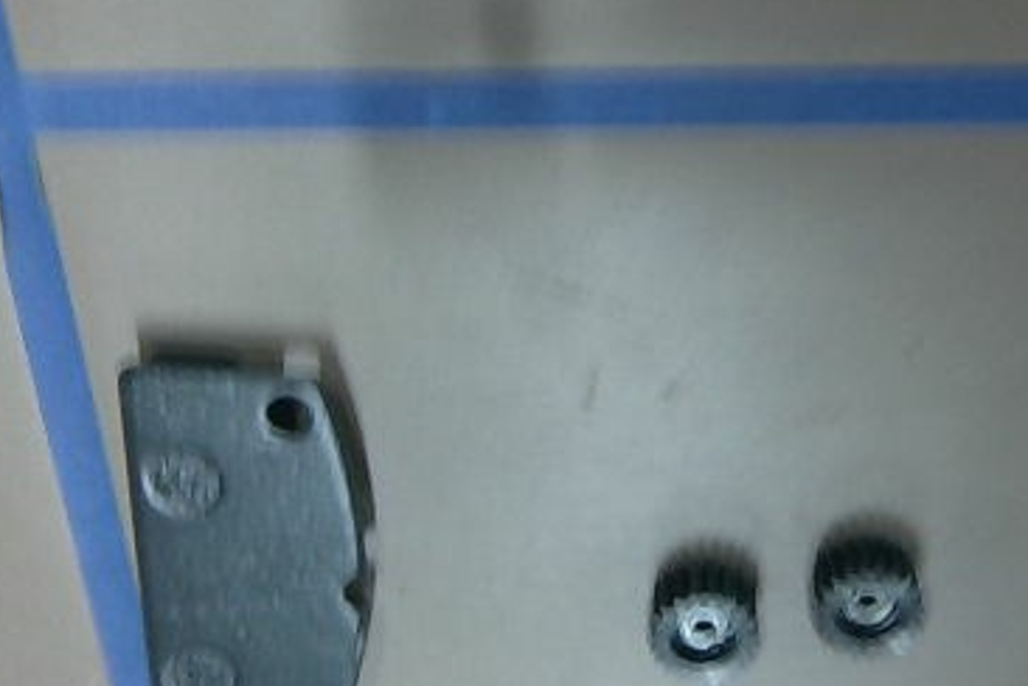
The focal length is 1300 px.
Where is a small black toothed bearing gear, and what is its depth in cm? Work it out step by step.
Pixel: (866, 586)
Edge pixels: (867, 535), (867, 650)
Size in the image = 650 − 535 = 115 px
Real size ≈ 2.2 cm
Distance from the camera = focal length × real size ÷ size in the image = 1300 × 2.2 ÷ 115 = 24.9 cm
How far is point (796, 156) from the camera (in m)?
0.215
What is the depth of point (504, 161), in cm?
21.6
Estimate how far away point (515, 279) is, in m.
0.225
